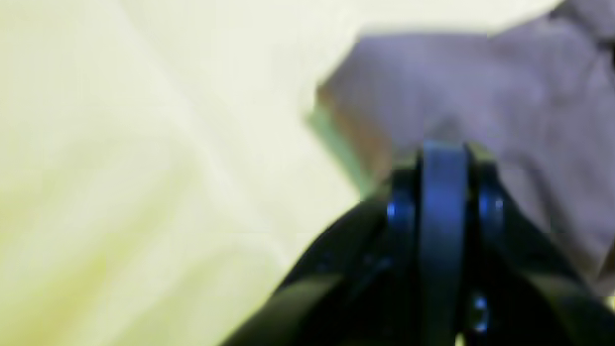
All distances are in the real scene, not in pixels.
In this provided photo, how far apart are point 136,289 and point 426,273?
111 millimetres

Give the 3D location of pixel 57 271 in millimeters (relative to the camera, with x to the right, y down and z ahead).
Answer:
(-70, 29, 174)

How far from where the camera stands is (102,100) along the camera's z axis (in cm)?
20.8

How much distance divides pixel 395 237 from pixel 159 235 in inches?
4.46

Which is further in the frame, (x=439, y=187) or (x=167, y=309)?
(x=167, y=309)

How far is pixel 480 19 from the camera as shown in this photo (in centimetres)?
33.6

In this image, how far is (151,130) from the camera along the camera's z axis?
0.21m

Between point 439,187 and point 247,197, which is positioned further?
point 247,197

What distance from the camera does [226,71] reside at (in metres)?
0.23

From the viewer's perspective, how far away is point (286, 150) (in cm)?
22.5

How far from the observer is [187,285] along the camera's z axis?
0.601 ft

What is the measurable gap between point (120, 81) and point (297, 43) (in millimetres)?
80

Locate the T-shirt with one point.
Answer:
(544,121)

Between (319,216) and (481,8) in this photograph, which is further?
(481,8)

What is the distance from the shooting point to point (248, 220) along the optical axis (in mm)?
202

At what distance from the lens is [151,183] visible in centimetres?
19.7

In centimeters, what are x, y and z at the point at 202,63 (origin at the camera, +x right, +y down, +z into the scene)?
(-3.9, -4.2, 23.2)

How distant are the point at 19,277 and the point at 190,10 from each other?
125 millimetres
